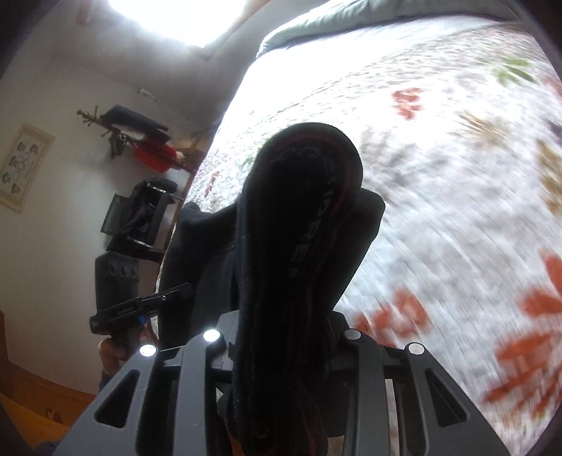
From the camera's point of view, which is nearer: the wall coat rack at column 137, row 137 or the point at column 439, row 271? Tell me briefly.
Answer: The point at column 439, row 271.
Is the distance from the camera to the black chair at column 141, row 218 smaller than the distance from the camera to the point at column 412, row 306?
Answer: No.
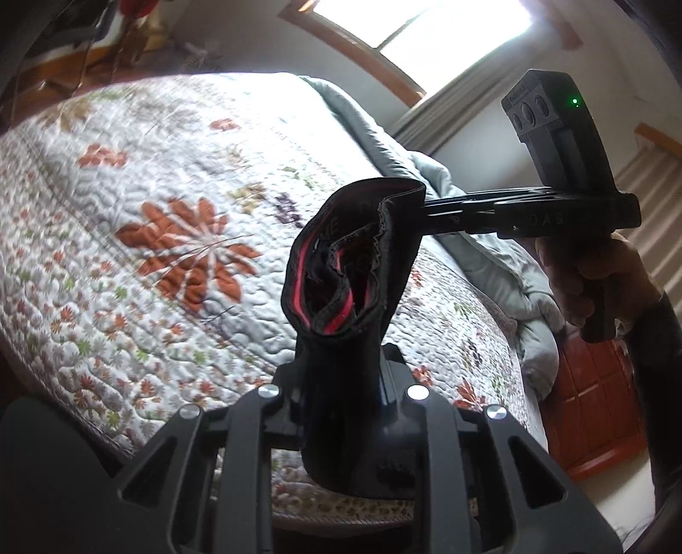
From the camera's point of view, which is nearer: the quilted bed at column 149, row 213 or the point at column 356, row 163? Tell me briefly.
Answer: The quilted bed at column 149, row 213.
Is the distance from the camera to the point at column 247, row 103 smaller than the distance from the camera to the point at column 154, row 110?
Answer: No.
